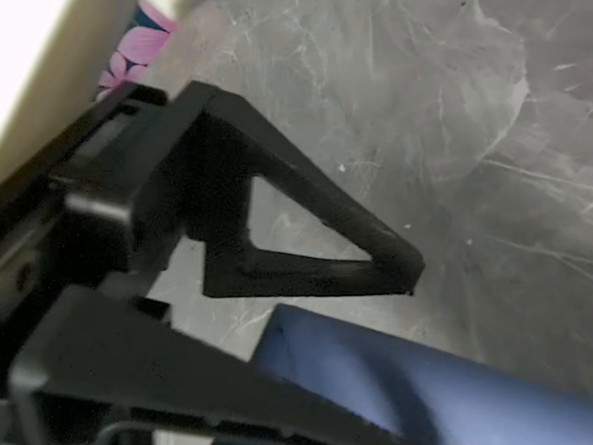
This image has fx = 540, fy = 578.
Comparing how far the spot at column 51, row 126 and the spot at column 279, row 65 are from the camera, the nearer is the spot at column 51, row 126.
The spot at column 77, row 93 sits 0.129m from the camera.
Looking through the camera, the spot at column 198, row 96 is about 0.173m away.
